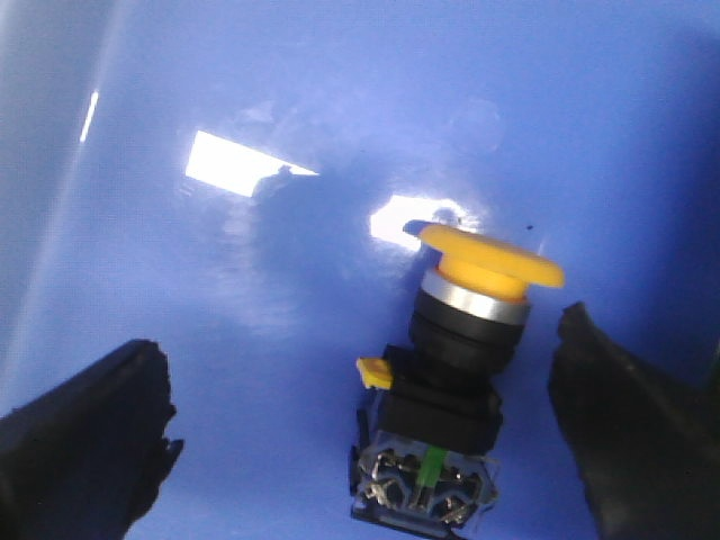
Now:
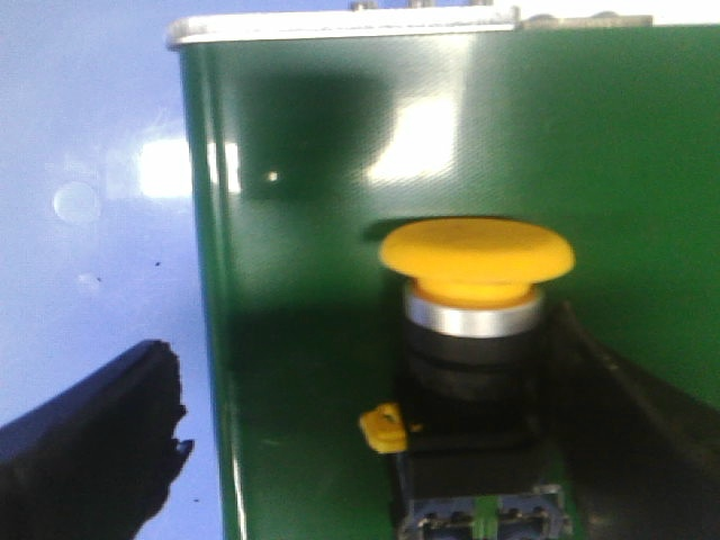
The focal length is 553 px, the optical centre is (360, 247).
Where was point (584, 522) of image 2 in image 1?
on the gripper
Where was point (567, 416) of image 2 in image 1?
on the gripper
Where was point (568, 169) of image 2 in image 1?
out of view
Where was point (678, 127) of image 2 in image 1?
out of view
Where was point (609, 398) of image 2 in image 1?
on the gripper
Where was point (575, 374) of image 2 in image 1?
on the gripper
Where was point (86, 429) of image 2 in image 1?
on the gripper
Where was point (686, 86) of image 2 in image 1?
out of view
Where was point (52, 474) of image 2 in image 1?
on the gripper
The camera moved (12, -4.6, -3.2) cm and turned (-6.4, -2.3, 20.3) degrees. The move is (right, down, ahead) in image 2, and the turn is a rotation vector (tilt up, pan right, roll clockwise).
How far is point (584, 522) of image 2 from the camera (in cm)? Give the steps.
Same point in image 1: it moves with the camera, so can't triangulate
Depth by eye ≈ 10.5 cm
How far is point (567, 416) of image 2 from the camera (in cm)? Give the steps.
Same point in image 1: it moves with the camera, so can't triangulate
Depth by eye ≈ 10.8 cm
